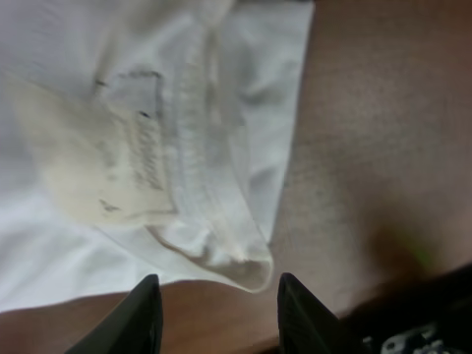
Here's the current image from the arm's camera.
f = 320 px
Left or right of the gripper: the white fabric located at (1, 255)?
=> left
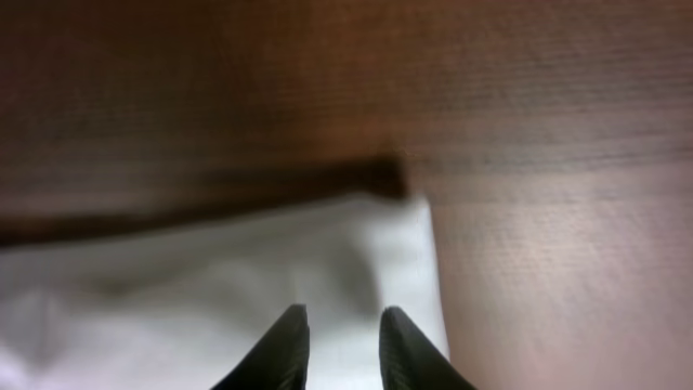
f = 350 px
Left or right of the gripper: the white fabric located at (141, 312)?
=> left
